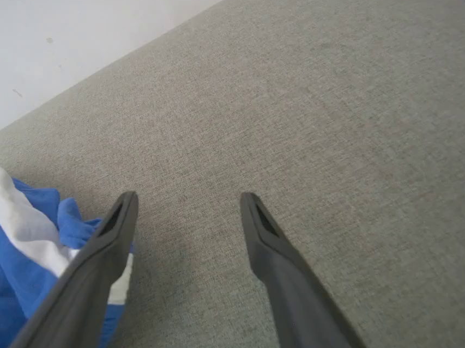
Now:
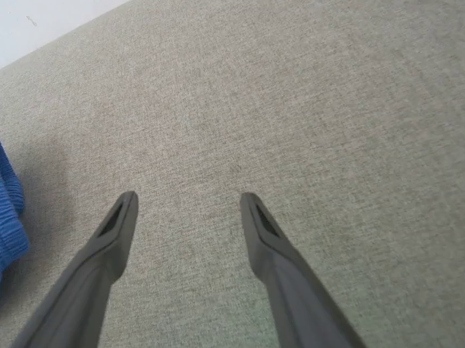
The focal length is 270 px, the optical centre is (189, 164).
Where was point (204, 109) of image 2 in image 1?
[156, 152]
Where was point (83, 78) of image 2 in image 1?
[58, 138]
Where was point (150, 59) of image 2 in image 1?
[114, 117]
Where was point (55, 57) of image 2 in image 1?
[36, 123]
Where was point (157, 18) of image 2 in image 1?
[121, 82]
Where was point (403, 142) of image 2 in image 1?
[312, 160]
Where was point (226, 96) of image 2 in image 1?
[174, 140]
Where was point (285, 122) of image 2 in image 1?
[220, 155]
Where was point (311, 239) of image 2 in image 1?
[244, 251]
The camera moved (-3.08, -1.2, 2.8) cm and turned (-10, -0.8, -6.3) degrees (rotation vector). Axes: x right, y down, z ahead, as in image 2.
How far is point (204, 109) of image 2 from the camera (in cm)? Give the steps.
Match in image 1: (156, 152)
Lens distortion: small
Corrected for the turn = (156, 152) rotated by (10, 0.8, 6.3) degrees = (163, 101)
Disparity in x = 163 - 204 = -41 px
Pixels from centre = 163 - 189 = -26 px
Depth = (focal length * move right - pixels from centre * move ahead) / disparity = (270 * (-3.08) - (-26) * 2.8) / (-41) = (-831.6 - (-72.8)) / (-41) = -758.8 / (-41) = 18.5 cm
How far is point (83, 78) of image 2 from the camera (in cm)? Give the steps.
Match in image 1: (58, 138)
Lens distortion: small
Corrected for the turn = (58, 138) rotated by (10, 0.8, 6.3) degrees = (64, 75)
Disparity in x = 64 - 83 = -19 px
Pixels from centre = 64 - 189 = -125 px
Depth = (focal length * move right - pixels from centre * move ahead) / disparity = (270 * (-3.08) - (-125) * 2.8) / (-19) = (-831.6 - (-350)) / (-19) = -481.6 / (-19) = 25.3 cm
